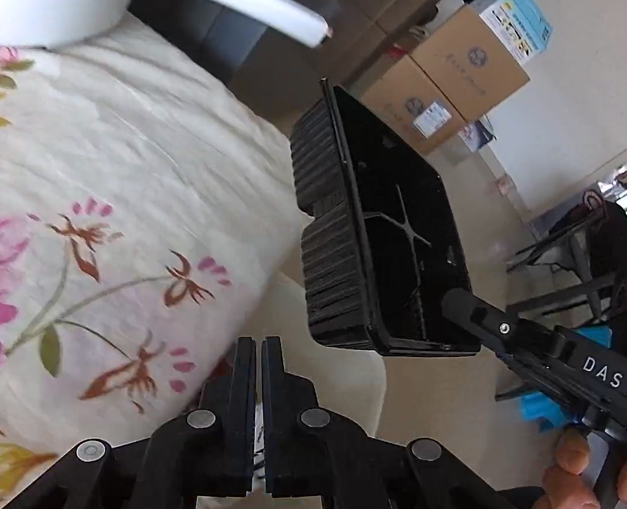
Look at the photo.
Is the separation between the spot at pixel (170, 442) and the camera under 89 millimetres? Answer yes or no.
Yes.

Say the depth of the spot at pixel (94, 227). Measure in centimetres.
20.4 centimetres.

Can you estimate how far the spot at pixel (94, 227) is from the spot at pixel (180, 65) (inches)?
9.3 inches.

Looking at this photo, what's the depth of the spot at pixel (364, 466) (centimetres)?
5.7 centimetres.

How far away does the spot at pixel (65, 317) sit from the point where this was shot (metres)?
0.167 metres.

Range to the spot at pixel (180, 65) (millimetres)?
340 millimetres.

